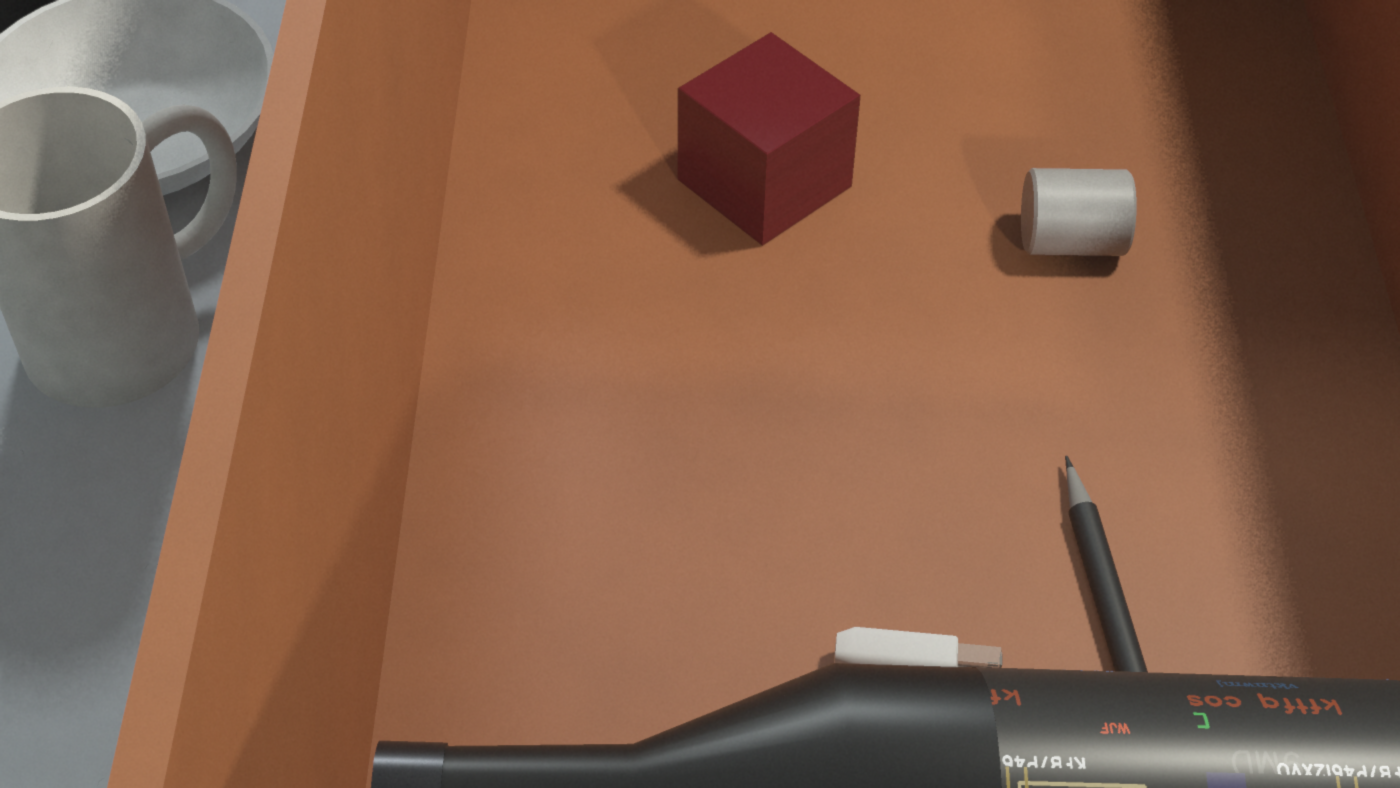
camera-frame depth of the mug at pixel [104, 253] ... 68.1 cm.
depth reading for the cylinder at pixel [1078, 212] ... 76.2 cm.
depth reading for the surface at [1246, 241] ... 79.3 cm.
